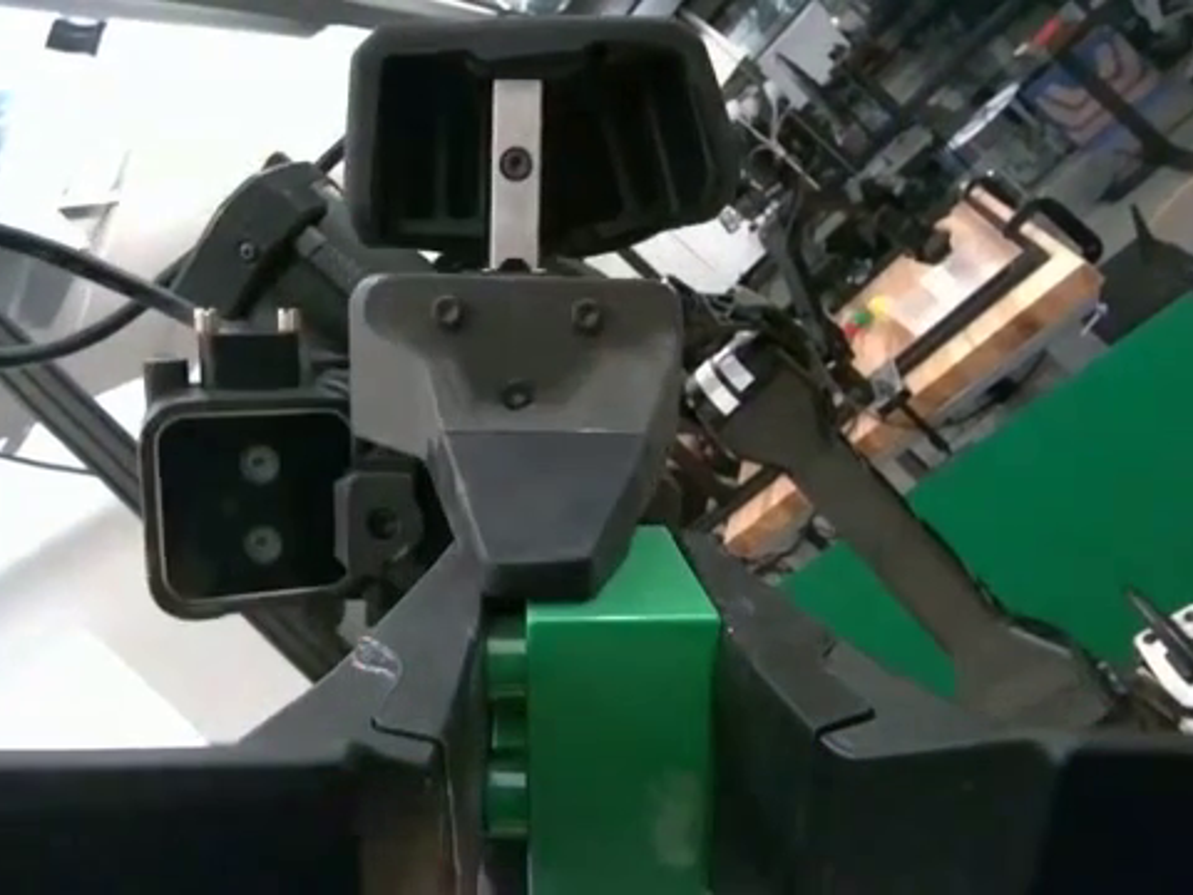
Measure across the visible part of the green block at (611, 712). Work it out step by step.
True size ≈ 1.9 cm
Endpoints: (528, 712), (709, 712)
Size in the image = 709 - 528 = 181 px
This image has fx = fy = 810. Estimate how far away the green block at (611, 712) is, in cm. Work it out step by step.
Depth = focal length * true size / size in the image = 810 * 1.9 / 181 = 8.5 cm
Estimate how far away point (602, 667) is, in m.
0.08
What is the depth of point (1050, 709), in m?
0.45
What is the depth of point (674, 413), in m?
0.12
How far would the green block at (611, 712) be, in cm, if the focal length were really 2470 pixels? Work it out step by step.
Depth = focal length * true size / size in the image = 2470 * 1.9 / 181 = 25.9 cm
